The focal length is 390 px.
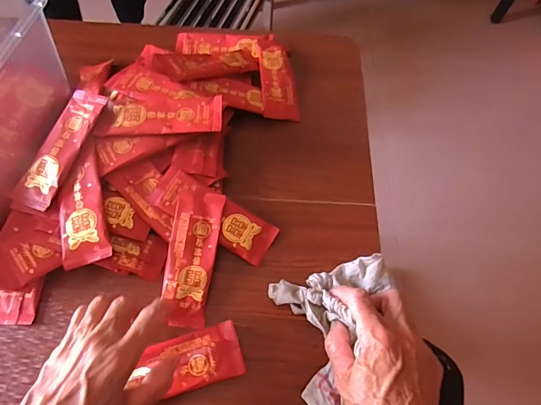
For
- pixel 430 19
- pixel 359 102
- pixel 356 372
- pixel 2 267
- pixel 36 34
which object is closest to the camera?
pixel 356 372

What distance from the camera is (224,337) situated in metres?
0.362

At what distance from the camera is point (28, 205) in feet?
1.261

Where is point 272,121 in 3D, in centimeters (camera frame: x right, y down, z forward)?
(0.2, -10.4, 49.7)

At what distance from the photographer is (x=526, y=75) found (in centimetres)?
152.7

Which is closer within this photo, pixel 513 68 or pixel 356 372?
pixel 356 372

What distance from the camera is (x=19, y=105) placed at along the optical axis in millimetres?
418

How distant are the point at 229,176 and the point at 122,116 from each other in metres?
0.135

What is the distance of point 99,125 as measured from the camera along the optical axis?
41.4cm

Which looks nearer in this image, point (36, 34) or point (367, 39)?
point (36, 34)

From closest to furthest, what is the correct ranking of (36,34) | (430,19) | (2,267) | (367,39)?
(2,267) < (36,34) < (367,39) < (430,19)

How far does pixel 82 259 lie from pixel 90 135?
5.21 inches

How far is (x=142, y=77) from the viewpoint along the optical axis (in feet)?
1.493

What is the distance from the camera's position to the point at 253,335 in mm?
373

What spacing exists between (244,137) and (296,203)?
0.362 ft

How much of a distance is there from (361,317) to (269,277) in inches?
4.28

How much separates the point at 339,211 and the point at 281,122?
0.144 m

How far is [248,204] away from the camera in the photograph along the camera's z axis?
1.422 ft

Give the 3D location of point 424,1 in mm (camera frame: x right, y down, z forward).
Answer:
(631, -822, 1576)

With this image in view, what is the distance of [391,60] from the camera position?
1402 mm

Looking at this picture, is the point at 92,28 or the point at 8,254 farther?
the point at 92,28

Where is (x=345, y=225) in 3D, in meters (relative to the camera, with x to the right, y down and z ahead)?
(0.083, 0.025, 0.429)

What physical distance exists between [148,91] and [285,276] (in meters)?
0.263
